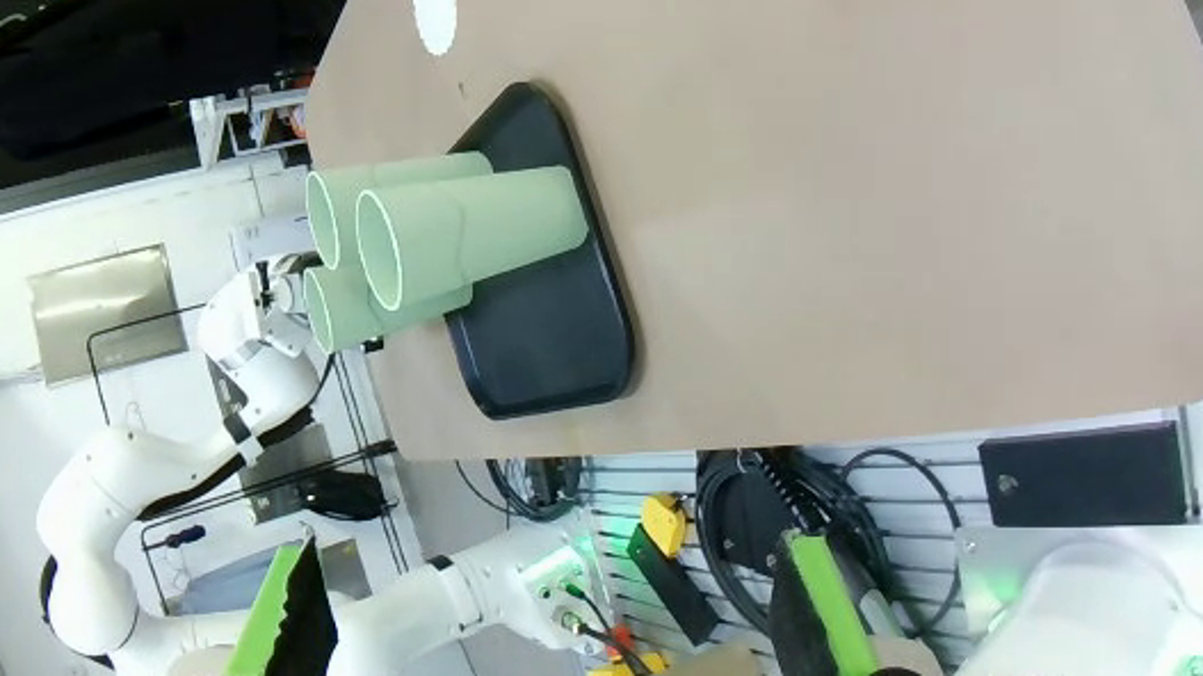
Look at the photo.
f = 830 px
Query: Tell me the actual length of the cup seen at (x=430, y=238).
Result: Around 6.6 inches.
